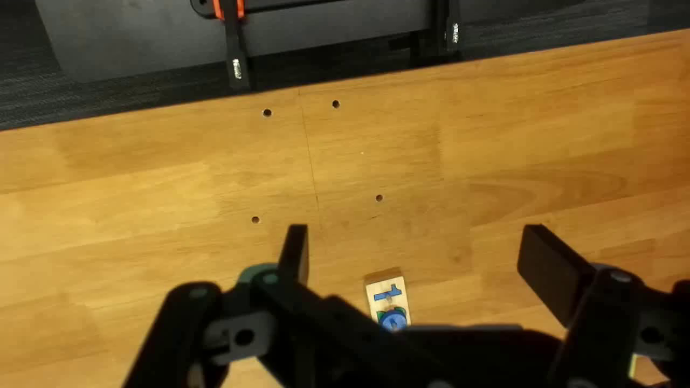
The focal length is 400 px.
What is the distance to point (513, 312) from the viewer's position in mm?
600

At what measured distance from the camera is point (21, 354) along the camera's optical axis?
518 mm

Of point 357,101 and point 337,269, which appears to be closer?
point 357,101

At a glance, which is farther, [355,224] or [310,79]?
[310,79]

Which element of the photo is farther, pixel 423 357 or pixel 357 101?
pixel 357 101

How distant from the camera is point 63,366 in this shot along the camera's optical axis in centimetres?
53.0

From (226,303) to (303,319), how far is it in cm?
2.9

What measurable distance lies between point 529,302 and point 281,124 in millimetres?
450

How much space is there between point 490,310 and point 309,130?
378 mm

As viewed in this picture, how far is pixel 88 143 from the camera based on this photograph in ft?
1.48

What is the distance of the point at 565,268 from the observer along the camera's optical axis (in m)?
0.13

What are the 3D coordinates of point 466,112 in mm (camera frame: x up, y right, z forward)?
(105, 152, 500)

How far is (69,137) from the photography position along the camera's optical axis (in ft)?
1.47

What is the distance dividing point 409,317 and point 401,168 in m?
0.22

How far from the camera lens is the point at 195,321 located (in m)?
0.09

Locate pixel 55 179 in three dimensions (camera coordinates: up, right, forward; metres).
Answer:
(0.019, -0.335, 0.458)

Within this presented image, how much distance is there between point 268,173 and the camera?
0.49 m
